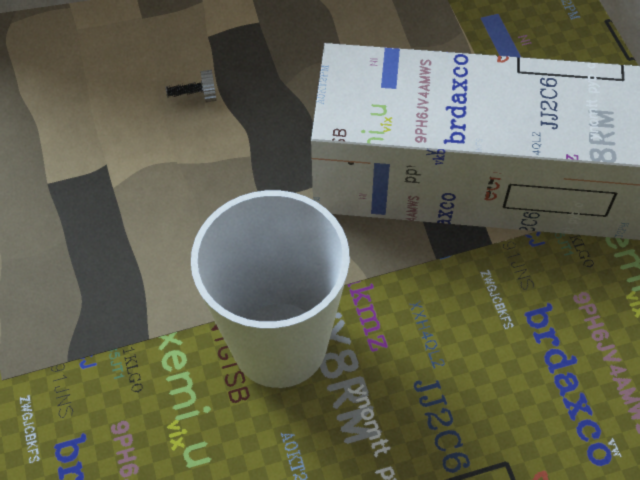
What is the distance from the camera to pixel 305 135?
0.600 m

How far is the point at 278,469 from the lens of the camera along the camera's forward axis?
0.495 meters

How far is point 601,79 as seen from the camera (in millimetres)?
529

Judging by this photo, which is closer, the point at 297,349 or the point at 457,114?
the point at 297,349

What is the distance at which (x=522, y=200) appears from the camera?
538 mm

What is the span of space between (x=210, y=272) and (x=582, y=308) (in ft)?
0.680

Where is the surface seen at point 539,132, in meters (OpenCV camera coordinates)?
(0.113, -0.055, 0.512)

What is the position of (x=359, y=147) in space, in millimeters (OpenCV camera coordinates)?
(20, -48, 512)

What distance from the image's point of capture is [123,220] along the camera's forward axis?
0.570 m

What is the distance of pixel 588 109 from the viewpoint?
1.702ft

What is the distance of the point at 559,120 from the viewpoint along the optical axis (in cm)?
51.5

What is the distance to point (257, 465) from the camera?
1.628 feet

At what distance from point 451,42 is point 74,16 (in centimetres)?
24.7

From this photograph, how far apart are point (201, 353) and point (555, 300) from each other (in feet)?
0.636

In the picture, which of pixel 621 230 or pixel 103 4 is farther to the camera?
pixel 103 4

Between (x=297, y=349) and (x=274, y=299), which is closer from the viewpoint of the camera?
(x=297, y=349)

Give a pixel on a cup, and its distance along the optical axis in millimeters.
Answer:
(272, 281), 520 millimeters

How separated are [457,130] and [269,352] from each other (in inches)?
6.02
